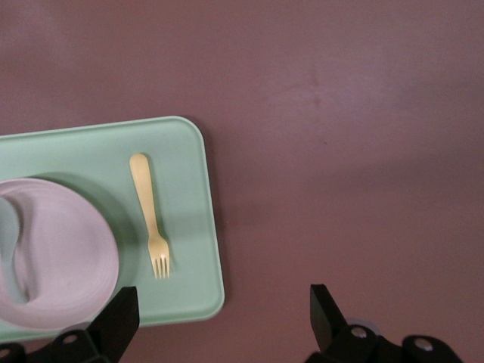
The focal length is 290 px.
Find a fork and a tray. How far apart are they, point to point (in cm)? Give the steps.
Fork: at (150, 212), depth ≈ 36.4 cm
Tray: at (190, 190), depth ≈ 36.2 cm
Gap in the image plane ≈ 5.7 cm
Depth gap = 36.4 - 36.2 = 0.2 cm
Distance = √(gap in the image plane² + depth gap²) = √(5.7² + 0.2²) = 5.7 cm
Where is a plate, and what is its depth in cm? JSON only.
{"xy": [69, 256], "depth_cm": 37.3}
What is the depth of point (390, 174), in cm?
36.7
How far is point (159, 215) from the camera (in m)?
0.37
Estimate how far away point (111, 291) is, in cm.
36.8
